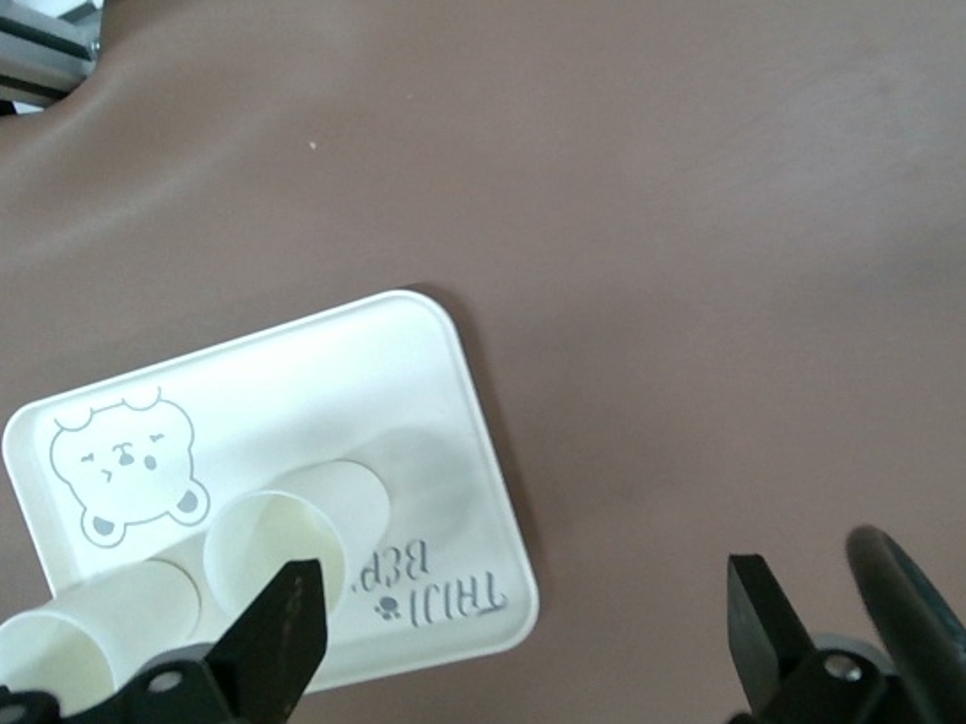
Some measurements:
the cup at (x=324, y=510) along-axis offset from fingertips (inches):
6.7
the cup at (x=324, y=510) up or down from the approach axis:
down
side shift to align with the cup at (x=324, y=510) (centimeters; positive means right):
-10.9
